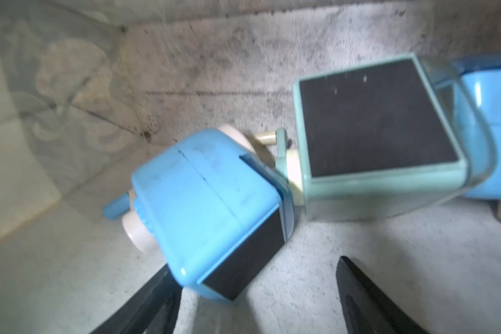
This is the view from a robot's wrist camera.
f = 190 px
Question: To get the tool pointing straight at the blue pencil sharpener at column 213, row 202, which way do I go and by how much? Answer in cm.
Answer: 2.1 cm left and 3.9 cm up

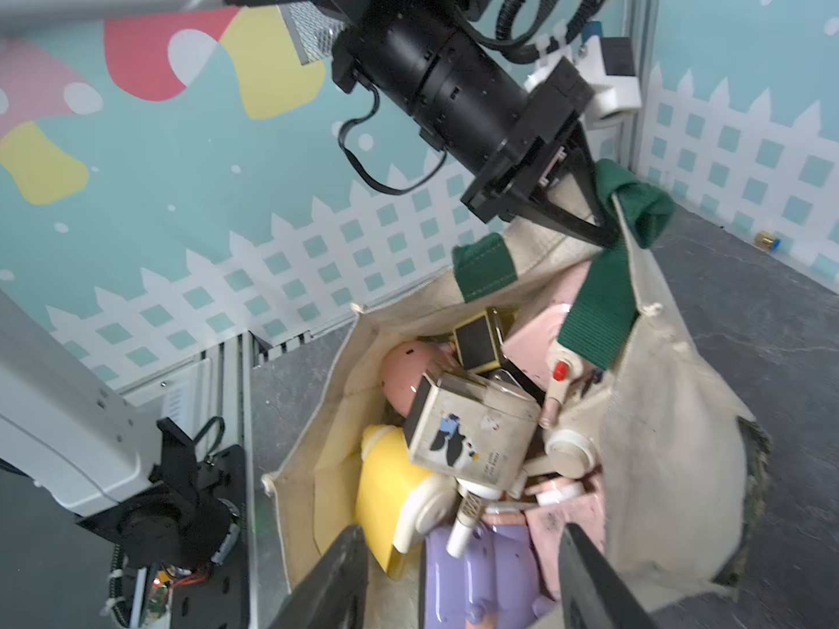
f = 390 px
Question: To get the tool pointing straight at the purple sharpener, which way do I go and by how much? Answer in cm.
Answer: 1.3 cm right and 14.9 cm down

